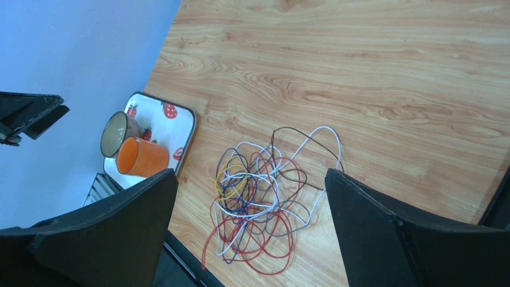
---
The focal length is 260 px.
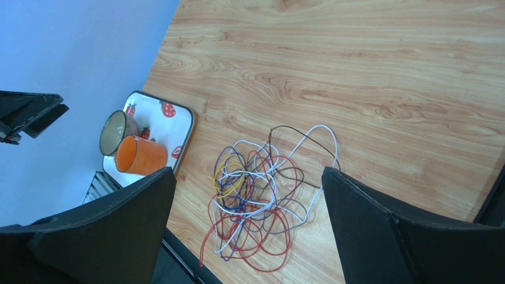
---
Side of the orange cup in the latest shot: left.
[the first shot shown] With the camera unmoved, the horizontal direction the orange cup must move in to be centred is right.
